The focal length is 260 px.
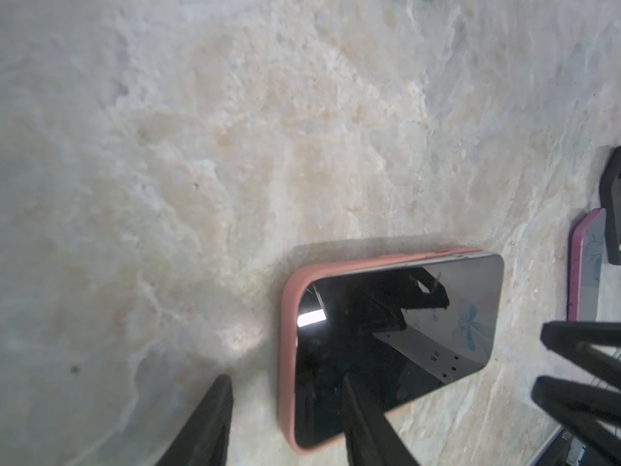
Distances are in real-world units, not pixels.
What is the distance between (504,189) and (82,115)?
0.806 ft

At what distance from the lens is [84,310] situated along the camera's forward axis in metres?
0.068

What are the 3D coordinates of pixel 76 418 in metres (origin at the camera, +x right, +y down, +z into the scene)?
(-0.069, 0.051, 0.069)

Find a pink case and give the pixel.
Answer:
(286, 322)

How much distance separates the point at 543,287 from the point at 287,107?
299mm

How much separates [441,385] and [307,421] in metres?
0.090

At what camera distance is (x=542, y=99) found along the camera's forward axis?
22.6cm

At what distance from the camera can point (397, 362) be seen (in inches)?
5.06

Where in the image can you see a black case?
(619, 202)

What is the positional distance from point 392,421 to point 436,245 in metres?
0.100

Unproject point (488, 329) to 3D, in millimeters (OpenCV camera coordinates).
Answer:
(110, 56, 172)

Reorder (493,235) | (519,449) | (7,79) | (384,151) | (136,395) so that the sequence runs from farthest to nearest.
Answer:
1. (519,449)
2. (493,235)
3. (384,151)
4. (136,395)
5. (7,79)

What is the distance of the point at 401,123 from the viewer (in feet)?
0.447

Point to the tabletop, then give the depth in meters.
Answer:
[203,161], 0.084 meters

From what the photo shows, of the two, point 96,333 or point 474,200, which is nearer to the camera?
point 96,333

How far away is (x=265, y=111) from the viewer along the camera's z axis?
0.310 ft

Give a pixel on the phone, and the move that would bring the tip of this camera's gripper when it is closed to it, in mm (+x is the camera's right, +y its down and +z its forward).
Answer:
(397,335), offset (50, -8, 34)

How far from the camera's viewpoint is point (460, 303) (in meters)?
0.153

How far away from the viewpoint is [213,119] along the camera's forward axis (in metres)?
0.084

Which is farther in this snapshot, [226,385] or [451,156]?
[451,156]

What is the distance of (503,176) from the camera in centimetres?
20.2
